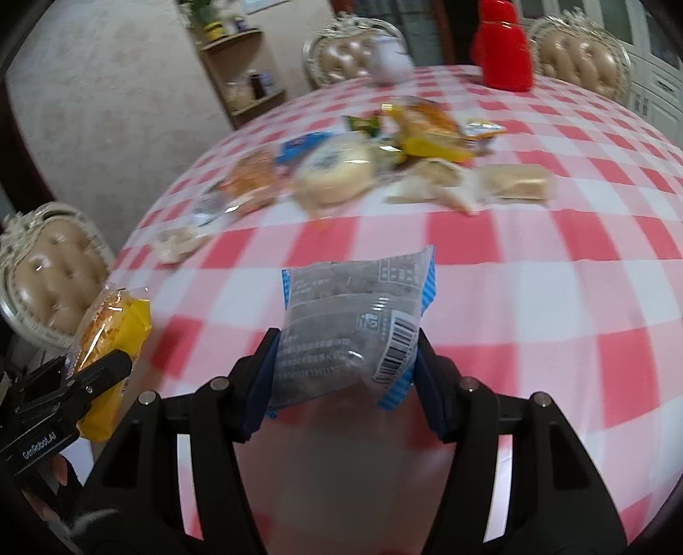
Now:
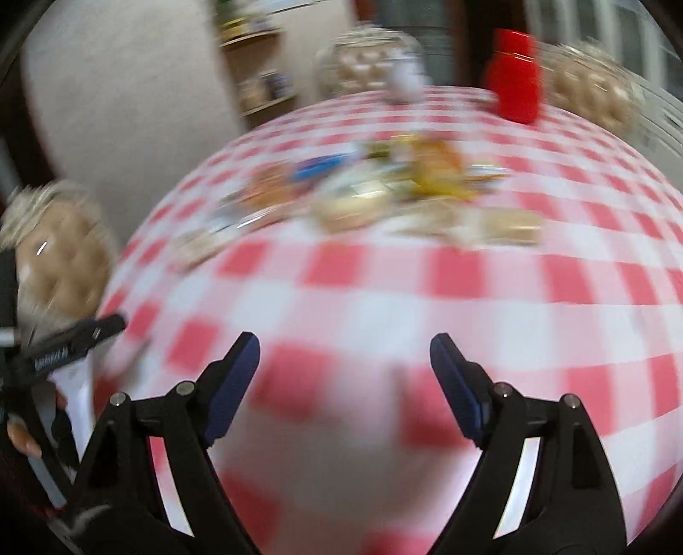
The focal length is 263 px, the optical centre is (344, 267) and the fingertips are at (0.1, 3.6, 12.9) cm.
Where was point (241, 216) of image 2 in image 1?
[225, 204]
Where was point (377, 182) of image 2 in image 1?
[366, 148]
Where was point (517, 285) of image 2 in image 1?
[528, 245]
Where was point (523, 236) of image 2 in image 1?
[528, 192]
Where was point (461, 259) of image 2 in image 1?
[463, 222]
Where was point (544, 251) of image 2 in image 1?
[554, 206]
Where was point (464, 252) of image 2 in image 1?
[465, 214]
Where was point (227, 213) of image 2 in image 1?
[212, 205]
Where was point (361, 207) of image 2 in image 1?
[349, 174]
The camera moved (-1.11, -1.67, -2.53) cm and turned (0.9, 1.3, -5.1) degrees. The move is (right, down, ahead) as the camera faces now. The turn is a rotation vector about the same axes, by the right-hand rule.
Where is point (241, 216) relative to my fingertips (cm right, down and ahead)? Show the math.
Same point in image 1: (225, 204)
Lens distortion: too large to triangulate
Depth: about 31.1 cm
Right of the camera: about -13.0 cm
Down from the camera: about -6.5 cm
Offset = (right, down, depth) - fingertips = (-13.0, -6.5, 31.1) - (0.1, 3.6, 12.9) = (-13.1, -10.1, 18.2) cm
Between the fingers? no
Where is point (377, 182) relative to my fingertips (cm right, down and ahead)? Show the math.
Same point in image 1: (366, 148)
Lens distortion: too large to triangulate
Depth: about 24.6 cm
Right of the camera: about 3.3 cm
Down from the camera: about -8.3 cm
Offset = (right, down, depth) - fingertips = (3.3, -8.3, 24.6) - (0.1, 3.6, 12.9) = (3.2, -11.9, 11.7) cm
Between the fingers? no
